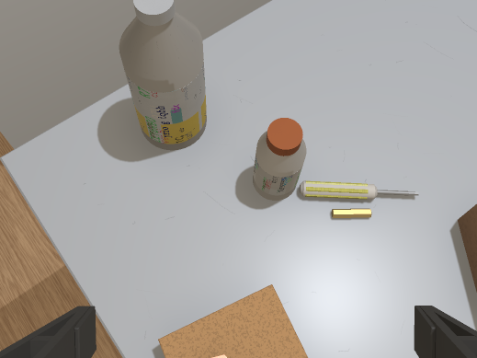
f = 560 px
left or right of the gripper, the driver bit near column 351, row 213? Right
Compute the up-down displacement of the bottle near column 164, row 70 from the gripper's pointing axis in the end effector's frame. 86mm up
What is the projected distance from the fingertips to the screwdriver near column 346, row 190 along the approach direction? 377mm
